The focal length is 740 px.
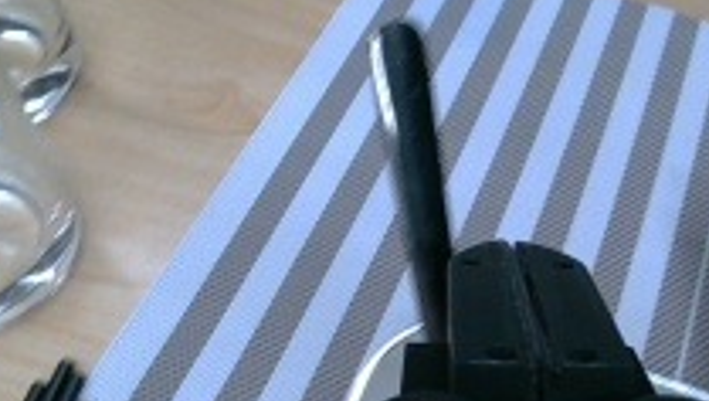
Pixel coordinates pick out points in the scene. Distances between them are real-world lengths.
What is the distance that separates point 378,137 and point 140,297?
0.097 meters

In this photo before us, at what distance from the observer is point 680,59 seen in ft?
0.944

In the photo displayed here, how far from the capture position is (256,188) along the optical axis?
259 mm

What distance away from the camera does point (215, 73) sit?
0.957 ft

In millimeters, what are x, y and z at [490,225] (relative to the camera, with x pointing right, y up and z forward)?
(46, -9, 245)

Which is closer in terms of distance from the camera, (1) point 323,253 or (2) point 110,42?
(1) point 323,253

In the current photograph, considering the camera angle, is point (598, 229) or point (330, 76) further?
point (330, 76)

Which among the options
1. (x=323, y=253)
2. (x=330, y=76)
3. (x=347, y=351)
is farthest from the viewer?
(x=330, y=76)

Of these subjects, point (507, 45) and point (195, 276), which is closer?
point (195, 276)

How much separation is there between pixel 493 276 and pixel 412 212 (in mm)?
24

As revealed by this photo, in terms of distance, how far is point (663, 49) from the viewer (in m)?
0.291

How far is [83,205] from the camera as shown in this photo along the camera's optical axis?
25.8cm

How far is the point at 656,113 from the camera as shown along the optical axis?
27.2cm

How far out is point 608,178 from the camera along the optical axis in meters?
0.255

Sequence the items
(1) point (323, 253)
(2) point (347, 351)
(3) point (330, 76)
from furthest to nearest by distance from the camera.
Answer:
1. (3) point (330, 76)
2. (1) point (323, 253)
3. (2) point (347, 351)

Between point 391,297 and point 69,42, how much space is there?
0.507ft

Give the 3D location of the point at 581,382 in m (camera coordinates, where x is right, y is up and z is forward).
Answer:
(0.024, -0.019, 0.073)

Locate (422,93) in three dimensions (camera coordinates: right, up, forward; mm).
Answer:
(12, 18, 128)

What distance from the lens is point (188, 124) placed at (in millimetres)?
277

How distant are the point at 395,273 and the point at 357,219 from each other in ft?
0.080

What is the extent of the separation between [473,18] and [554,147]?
0.072 meters

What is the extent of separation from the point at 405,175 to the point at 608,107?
0.568 feet

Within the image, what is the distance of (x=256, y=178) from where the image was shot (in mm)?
262
